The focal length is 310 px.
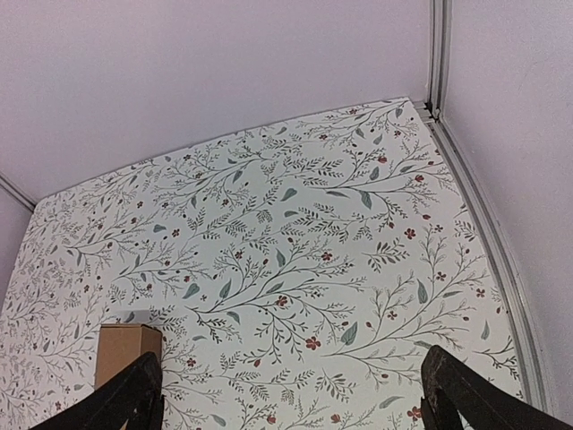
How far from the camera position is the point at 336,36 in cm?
48.0

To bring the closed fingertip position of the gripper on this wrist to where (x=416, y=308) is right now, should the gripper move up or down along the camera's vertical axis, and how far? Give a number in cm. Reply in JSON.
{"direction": "down", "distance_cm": 7.3}

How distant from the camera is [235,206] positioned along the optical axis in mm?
533

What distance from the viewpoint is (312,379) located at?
347 mm

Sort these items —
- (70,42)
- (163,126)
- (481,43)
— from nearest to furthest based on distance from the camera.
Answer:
1. (481,43)
2. (70,42)
3. (163,126)

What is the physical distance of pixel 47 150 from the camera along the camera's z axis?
0.622 metres

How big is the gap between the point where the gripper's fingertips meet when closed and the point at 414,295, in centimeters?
33.2

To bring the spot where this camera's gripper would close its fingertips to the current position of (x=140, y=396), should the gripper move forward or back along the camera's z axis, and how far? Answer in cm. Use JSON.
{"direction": "back", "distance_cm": 1.7}

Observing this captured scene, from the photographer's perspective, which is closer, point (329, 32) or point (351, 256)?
point (351, 256)

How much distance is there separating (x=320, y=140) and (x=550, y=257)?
1.444 feet

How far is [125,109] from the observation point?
568 mm

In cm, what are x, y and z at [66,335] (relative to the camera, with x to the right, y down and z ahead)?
(-44.1, 24.4, 46.5)

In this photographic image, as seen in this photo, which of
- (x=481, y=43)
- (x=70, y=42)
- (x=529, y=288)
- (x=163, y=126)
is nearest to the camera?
(x=529, y=288)

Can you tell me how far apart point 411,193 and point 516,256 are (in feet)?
0.640

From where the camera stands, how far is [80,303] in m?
0.500

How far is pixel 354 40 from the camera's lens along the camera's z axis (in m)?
0.486

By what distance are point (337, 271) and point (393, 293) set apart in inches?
3.30

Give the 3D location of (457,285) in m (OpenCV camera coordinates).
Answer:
(0.230, 0.098, 0.363)

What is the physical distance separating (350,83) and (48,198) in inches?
35.93

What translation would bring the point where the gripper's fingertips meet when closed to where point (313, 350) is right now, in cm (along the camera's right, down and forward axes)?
(3.3, 12.6, 27.5)

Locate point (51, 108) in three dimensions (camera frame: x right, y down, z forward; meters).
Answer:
(-0.541, -0.239, 0.526)

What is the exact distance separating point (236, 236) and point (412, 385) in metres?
0.347

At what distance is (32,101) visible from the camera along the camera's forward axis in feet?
1.634

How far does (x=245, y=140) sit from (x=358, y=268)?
0.363 meters

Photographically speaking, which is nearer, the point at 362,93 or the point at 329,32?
the point at 329,32

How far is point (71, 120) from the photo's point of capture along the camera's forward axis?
0.563 metres

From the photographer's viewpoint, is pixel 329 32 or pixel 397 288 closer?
pixel 397 288
